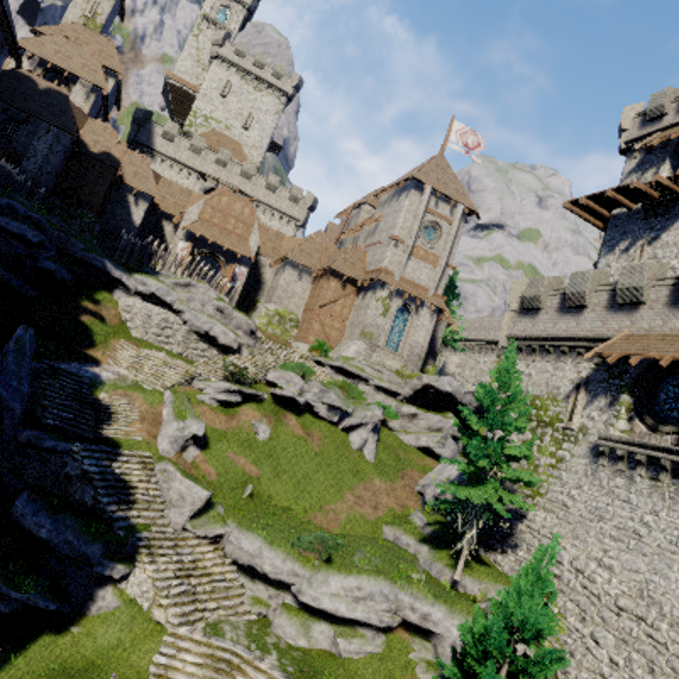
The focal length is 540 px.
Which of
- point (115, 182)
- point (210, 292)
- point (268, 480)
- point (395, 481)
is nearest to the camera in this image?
point (268, 480)

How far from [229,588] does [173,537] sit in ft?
9.49

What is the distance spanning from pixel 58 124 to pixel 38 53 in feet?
31.4

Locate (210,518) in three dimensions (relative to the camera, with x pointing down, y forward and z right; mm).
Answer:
(7342, 22802, -5369)

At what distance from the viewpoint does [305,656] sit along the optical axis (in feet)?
63.5

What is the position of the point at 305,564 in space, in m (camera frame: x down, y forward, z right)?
(8.56, 21.37, -1.35)

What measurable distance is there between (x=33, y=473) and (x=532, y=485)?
20.5 metres

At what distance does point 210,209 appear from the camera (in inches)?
1705

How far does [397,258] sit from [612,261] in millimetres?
15649

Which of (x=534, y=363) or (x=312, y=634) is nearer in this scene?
(x=312, y=634)

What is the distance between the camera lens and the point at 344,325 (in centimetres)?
4476

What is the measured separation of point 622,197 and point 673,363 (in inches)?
597

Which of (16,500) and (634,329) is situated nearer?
(16,500)

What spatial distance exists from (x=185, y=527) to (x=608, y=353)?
19212mm

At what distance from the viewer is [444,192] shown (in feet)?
146

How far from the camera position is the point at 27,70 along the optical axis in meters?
34.2

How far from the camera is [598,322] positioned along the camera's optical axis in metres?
25.8

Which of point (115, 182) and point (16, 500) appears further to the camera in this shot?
point (115, 182)

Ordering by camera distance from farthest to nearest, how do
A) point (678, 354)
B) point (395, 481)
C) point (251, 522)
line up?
1. point (395, 481)
2. point (251, 522)
3. point (678, 354)

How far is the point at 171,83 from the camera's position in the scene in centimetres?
6325

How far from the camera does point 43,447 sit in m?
20.7

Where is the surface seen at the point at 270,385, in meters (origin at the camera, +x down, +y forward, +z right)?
(2.63, 32.40, -4.20)

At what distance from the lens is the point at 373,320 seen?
1665 inches
